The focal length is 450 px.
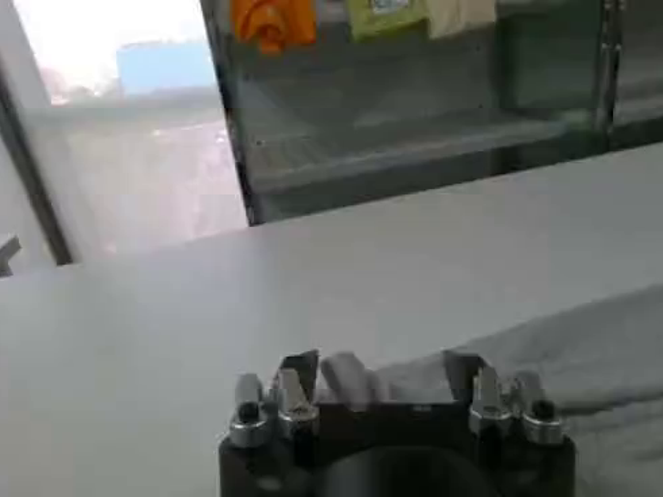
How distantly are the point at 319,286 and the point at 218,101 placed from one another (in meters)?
1.334

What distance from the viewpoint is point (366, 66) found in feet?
4.747

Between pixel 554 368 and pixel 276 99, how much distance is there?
4.307ft

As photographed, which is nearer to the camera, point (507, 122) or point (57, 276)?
point (57, 276)

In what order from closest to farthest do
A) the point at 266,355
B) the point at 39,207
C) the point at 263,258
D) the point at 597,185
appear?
the point at 266,355
the point at 263,258
the point at 597,185
the point at 39,207

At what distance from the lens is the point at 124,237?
5.596ft

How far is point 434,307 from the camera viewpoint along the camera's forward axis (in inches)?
14.15

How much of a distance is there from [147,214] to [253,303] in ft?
4.672

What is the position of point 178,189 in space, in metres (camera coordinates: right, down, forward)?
(-0.558, -0.215, 1.670)

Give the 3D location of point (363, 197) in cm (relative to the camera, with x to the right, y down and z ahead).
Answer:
(11.6, -17.7, 156.4)

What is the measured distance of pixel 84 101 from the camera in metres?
1.528

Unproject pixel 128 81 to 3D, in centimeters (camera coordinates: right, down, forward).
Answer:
(-67.3, -55.5, 152.1)

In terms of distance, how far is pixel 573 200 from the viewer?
53.4 cm

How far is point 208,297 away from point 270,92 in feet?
3.676

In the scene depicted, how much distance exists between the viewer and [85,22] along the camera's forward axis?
144.7cm

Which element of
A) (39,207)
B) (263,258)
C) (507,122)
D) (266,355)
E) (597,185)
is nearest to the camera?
(266,355)

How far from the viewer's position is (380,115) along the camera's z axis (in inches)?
59.72

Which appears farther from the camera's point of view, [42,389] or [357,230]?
[357,230]

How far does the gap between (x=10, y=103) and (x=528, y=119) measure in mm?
1660

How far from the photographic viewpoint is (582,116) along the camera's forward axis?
1203 millimetres

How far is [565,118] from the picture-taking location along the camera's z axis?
127.3 centimetres

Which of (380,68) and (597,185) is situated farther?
(380,68)

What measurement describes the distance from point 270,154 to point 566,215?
977mm
